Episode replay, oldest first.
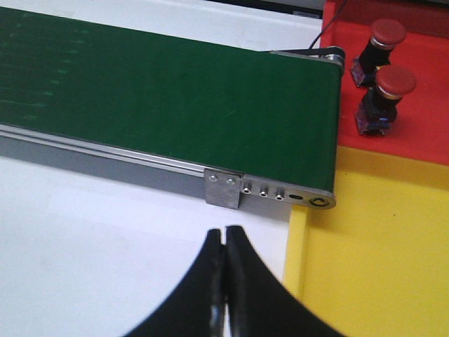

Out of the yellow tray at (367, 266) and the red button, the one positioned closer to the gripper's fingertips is the yellow tray.
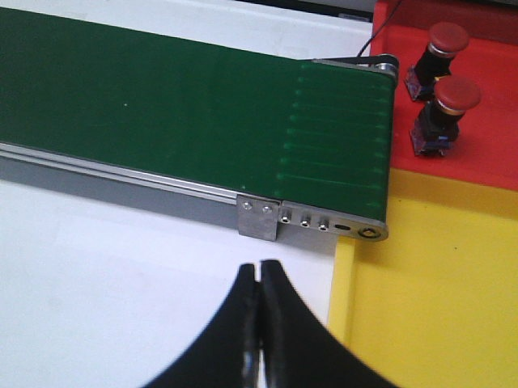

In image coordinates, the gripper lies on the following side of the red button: left.
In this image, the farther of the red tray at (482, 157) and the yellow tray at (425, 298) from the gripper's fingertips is the red tray.
